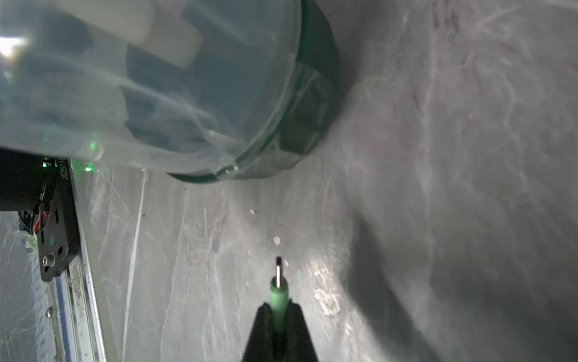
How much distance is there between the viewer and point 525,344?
92mm

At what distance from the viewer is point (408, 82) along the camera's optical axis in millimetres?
112

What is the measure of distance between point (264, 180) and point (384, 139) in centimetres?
6.3

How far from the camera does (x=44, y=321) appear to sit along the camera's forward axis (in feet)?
0.892

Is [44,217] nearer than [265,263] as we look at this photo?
No

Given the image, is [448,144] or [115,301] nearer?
[448,144]

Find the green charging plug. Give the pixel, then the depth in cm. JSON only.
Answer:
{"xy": [278, 288], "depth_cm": 9.0}

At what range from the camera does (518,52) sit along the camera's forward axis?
3.75 inches

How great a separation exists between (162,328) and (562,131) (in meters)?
0.221

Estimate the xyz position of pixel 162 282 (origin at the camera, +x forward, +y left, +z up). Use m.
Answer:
(0.181, 0.088, -0.065)

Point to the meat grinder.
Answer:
[126,62]

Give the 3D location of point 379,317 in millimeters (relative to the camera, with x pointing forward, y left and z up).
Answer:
(113, -36, -51)

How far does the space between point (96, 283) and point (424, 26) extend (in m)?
0.291

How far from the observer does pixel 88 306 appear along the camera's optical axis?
230 millimetres

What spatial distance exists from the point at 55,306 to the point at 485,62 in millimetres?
386

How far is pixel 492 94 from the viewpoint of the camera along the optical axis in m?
0.098

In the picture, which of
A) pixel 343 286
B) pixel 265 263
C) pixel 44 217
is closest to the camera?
pixel 343 286

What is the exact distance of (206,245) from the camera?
0.163 meters

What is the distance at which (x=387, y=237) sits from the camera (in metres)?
0.113
